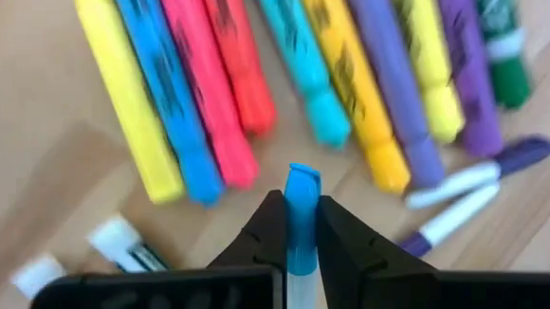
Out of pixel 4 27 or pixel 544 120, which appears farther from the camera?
pixel 544 120

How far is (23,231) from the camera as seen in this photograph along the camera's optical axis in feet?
0.52

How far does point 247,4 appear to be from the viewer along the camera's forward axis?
152mm

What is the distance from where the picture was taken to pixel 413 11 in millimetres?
148

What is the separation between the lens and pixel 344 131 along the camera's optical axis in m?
0.15

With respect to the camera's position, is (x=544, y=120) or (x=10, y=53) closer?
(x=10, y=53)

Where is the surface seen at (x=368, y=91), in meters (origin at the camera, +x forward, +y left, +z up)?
(0.151, -0.046, 0.031)

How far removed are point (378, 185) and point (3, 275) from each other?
20.5 cm

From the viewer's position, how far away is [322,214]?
9.0 cm

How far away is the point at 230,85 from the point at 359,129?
0.07 meters

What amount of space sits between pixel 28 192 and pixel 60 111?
4.5cm

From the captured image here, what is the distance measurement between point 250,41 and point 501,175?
0.16m

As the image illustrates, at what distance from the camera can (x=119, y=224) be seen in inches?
6.06

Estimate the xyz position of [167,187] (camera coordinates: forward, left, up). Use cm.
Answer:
(14.9, 5.2, -1.6)

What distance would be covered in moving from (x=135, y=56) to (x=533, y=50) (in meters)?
0.22

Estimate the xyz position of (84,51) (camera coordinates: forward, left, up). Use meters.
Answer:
(0.147, 0.091, 0.049)

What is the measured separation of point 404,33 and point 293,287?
0.425 ft

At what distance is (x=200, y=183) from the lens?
15.0cm

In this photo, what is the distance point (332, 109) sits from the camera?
0.498 ft

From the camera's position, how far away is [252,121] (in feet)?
0.49
